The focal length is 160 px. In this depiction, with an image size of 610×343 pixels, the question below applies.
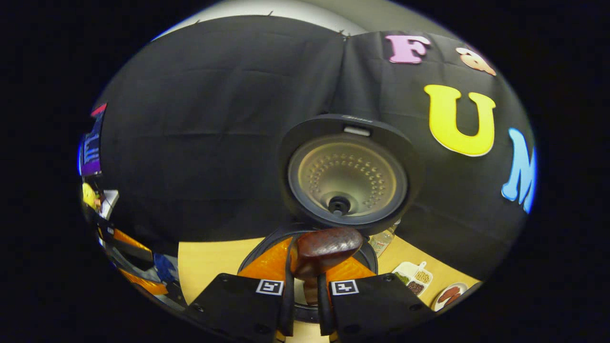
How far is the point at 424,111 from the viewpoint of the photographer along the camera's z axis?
0.438m

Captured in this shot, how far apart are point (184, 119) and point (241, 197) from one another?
22.84 inches

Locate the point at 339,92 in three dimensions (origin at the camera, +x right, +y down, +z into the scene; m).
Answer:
(0.189, -0.545, 0.757)

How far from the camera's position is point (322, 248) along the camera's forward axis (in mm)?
67

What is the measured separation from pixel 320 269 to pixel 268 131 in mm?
744

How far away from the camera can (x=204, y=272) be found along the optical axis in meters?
0.261

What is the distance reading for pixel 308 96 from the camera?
729 millimetres

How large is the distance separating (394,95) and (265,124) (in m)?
0.653

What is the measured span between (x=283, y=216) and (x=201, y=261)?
2.085ft

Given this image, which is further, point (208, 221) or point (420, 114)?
point (208, 221)

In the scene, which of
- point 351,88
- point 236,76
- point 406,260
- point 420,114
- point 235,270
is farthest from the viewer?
point 351,88

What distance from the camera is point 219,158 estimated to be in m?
0.670

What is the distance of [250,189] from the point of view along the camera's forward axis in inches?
30.67

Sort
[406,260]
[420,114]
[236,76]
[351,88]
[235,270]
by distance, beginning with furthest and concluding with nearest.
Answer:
[351,88] > [236,76] > [420,114] > [406,260] > [235,270]

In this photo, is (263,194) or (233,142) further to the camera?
(263,194)

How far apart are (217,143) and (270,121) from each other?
29.6cm

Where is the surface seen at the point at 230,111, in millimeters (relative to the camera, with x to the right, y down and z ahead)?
(-370, -345, 615)

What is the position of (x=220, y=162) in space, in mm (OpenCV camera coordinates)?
(-429, -69, 676)

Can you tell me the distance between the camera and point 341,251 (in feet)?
0.215

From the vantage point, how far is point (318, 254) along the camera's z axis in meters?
0.065

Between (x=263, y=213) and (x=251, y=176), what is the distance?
26.3cm

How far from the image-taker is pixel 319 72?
69.6 centimetres

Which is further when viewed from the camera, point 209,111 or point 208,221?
point 208,221
